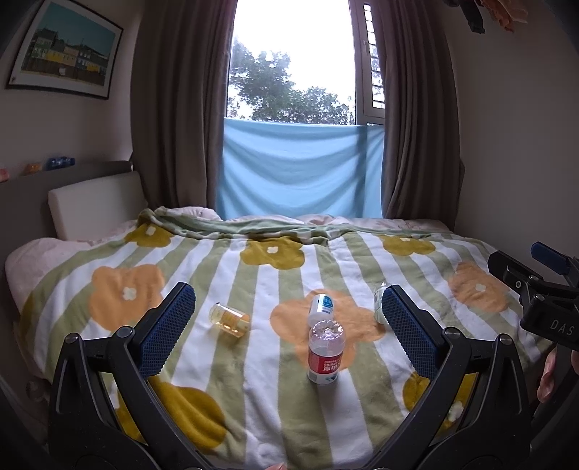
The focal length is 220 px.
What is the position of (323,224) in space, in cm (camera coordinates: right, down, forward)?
(17.2, 1.5, 113.9)

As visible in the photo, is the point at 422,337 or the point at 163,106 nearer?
the point at 422,337

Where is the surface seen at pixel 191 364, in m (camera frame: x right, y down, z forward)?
(-0.193, 0.281, 0.339)

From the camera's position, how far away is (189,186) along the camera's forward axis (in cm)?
114.3

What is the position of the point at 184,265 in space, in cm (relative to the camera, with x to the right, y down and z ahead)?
(-35.5, 14.9, 68.2)

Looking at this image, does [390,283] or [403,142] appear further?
[403,142]

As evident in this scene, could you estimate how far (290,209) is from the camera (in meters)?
1.423

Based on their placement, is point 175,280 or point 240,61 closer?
point 175,280

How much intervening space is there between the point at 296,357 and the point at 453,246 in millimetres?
768

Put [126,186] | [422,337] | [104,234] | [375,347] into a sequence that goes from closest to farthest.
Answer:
[422,337] → [375,347] → [104,234] → [126,186]

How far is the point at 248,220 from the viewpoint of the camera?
3.373 ft

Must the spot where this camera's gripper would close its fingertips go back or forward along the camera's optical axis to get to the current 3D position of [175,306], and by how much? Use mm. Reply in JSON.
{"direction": "back", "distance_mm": 41}

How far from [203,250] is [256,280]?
0.883 feet

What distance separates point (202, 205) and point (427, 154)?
143.1 cm

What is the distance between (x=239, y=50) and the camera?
1.147 metres

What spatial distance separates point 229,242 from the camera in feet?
2.916

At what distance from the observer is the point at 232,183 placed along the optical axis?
53.90 inches

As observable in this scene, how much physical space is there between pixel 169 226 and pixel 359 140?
1215mm

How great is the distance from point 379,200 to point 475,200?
0.673 meters

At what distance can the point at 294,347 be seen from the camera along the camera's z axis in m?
0.423

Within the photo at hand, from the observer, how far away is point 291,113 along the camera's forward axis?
1.313 meters

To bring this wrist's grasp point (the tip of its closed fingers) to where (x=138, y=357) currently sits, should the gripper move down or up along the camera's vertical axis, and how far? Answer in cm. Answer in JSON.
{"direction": "down", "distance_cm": 1.7}

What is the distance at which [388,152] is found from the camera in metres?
1.228

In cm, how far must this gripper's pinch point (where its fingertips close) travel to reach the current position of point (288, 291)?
52.5

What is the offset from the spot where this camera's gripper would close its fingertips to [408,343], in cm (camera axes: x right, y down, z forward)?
(5.3, 2.0, -5.2)

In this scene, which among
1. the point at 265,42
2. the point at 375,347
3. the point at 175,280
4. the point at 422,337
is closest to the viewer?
the point at 422,337

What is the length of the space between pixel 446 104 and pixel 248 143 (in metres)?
1.376
